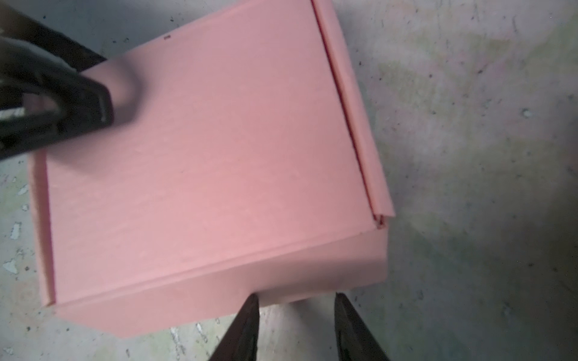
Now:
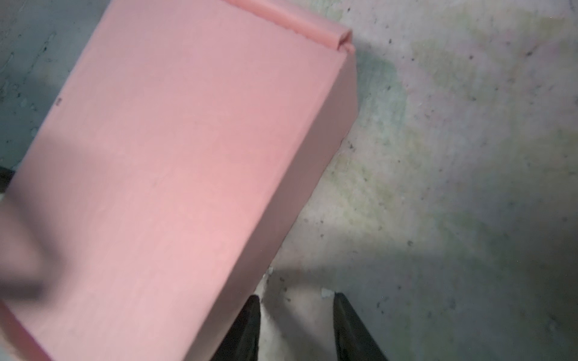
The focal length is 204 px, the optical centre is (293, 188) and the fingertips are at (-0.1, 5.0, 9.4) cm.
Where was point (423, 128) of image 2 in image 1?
[391, 139]
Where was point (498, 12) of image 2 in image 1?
[452, 36]
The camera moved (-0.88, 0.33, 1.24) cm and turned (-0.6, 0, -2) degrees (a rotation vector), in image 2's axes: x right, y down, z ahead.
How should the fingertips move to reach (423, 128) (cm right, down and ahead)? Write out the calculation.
In image 1: (391, 139)
Lens distortion: small
Without the rotation = (391, 139) rotated by (0.6, 0, 2) degrees = (393, 140)
Shift in x = 393 − 423 = -30 px
Pixels from centre = 393 − 293 = 100 px
Depth = (focal length × move right − pixels from centre × move ahead) ÷ shift = (204 × (-0.88) − 100 × 1.24) ÷ (-30) = (-179.52 − 124) ÷ (-30) = -303.52 ÷ (-30) = 10.1 cm
Right of the camera ≈ 6.4 cm
Down from the camera ≈ -2.8 cm
Offset = (right, down, depth) − fingertips = (6.4, -2.8, 10.1) − (-0.1, 5.0, 9.4) = (6.5, -7.8, 0.7) cm
Between the fingers? no
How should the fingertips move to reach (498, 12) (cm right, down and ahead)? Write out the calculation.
In image 1: (452, 36)
Lens distortion: small
Without the rotation = (452, 36) rotated by (0.6, 0, 2) degrees = (459, 38)
Shift in x = 459 − 498 = -39 px
Pixels from centre = 459 − 293 = 166 px
Depth = (focal length × move right − pixels from centre × move ahead) ÷ shift = (204 × (-0.88) − 166 × 1.24) ÷ (-39) = (-179.52 − 205.84) ÷ (-39) = -385.36 ÷ (-39) = 9.9 cm
Right of the camera ≈ 9.9 cm
Down from the camera ≈ -8.0 cm
Offset = (right, down, depth) − fingertips = (9.9, -8.0, 9.9) − (-0.1, 5.0, 9.4) = (10.0, -13.0, 0.5) cm
Between the fingers? no
